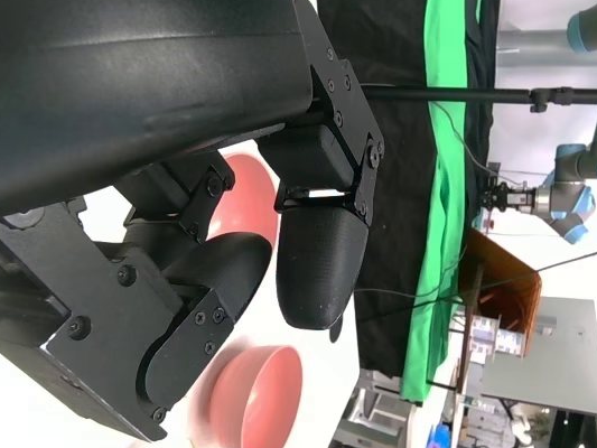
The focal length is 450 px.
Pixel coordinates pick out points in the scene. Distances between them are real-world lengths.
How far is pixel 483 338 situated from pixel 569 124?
118.0 cm

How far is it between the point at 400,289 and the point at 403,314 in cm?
6.6

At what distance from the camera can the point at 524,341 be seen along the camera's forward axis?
3.265ft

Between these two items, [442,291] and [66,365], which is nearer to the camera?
[66,365]

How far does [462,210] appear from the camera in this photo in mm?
1074

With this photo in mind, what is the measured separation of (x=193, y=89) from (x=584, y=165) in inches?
51.52

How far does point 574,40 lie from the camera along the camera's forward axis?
117.2cm

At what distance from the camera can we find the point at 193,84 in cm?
7.2

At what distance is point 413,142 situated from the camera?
844 mm

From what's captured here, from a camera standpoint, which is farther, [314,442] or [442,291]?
[442,291]

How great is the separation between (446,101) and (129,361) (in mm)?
790

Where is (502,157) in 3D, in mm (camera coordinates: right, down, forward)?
(883, -289, 1878)

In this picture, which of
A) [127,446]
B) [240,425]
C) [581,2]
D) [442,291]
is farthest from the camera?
[581,2]

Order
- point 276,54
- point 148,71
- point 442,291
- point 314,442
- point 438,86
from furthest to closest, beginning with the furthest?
1. point 442,291
2. point 438,86
3. point 314,442
4. point 276,54
5. point 148,71

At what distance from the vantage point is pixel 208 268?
110 millimetres

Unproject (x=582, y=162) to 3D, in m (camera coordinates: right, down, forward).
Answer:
(0.749, -0.161, 1.126)

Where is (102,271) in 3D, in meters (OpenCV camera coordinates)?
(-0.035, 0.008, 0.080)

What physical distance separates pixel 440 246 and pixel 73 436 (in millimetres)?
795

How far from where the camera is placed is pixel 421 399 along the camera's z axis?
3.504 ft

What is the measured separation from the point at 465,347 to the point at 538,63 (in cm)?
98.7

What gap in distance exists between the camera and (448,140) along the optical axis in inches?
34.01

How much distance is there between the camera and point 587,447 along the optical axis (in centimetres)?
336.9
